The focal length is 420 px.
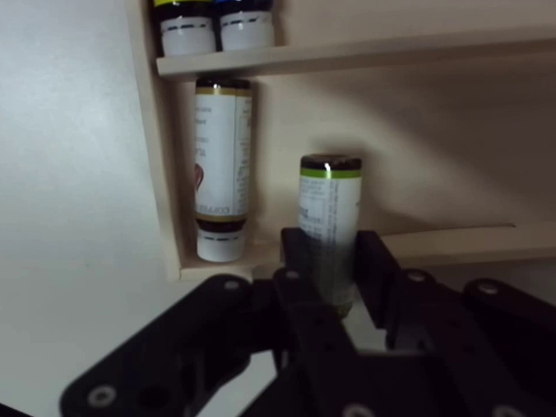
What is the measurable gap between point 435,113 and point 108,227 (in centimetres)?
16.6

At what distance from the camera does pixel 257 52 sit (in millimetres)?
170

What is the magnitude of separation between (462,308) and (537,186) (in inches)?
5.50

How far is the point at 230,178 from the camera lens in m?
0.185

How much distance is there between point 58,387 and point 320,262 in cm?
17.1

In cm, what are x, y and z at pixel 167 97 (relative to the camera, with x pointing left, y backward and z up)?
(4.9, -18.6, 4.9)

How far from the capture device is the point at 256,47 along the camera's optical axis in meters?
0.173

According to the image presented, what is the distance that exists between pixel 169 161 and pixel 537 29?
159 millimetres

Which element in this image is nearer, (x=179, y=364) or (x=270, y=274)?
(x=179, y=364)

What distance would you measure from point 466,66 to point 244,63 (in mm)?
102

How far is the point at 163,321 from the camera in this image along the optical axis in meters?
0.102

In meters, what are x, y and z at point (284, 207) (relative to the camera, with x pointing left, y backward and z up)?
(-0.003, -0.209, 0.000)

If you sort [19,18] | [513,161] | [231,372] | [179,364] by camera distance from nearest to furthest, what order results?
[179,364]
[231,372]
[19,18]
[513,161]

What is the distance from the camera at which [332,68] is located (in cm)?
19.1

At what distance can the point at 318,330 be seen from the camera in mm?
95

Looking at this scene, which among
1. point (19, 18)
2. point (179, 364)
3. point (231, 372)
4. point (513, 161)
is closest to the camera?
point (179, 364)

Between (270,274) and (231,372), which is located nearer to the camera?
(231,372)

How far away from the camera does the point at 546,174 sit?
21.4 centimetres

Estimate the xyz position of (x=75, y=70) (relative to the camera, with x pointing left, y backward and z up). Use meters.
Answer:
(0.091, -0.187, 0.062)

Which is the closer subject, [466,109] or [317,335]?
[317,335]

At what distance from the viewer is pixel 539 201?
0.217 metres

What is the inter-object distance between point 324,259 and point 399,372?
0.077 metres

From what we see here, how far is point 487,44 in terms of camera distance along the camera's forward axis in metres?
0.177
